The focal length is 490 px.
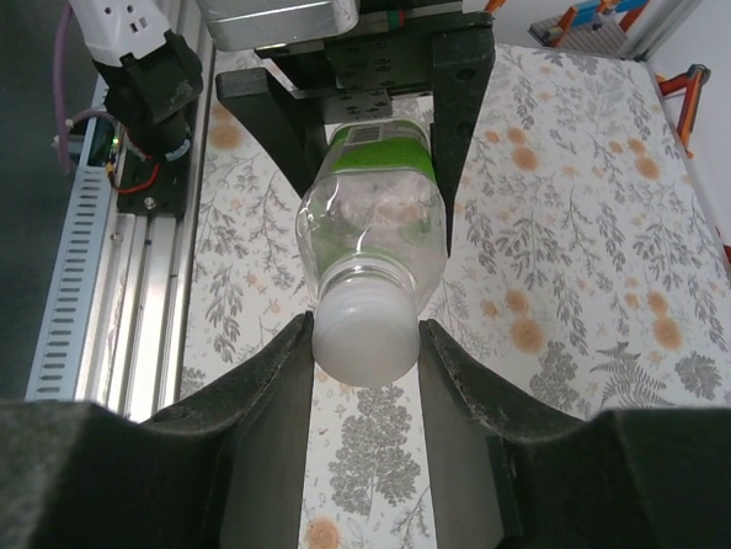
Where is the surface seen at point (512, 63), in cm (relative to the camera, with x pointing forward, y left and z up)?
(75.5, -23.3, 33.5)

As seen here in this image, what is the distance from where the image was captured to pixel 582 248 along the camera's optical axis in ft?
2.072

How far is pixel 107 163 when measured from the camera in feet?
1.790

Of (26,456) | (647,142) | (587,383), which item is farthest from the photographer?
(647,142)

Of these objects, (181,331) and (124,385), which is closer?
(124,385)

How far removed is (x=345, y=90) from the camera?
0.721 ft

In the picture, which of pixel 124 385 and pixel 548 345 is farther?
pixel 548 345

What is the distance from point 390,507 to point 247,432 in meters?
0.446

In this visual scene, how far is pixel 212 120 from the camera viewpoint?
605 mm

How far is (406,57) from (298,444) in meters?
0.149

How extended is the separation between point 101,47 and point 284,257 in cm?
26.1

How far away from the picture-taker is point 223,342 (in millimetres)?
498

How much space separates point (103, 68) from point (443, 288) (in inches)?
16.15

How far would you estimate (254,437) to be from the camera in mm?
71

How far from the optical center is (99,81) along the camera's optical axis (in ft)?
1.954

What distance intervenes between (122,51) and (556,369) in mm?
547

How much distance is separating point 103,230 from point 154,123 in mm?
130

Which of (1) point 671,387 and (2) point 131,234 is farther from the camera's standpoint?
(1) point 671,387

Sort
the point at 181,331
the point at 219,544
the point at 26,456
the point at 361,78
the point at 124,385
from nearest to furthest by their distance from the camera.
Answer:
the point at 26,456 → the point at 219,544 → the point at 361,78 → the point at 124,385 → the point at 181,331

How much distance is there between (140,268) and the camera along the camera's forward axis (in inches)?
20.22

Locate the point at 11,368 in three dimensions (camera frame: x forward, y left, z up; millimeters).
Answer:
(452, 329, -87)

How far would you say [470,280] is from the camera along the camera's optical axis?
581 millimetres

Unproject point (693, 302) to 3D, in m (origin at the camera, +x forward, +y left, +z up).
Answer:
(0.630, -0.435, -0.037)
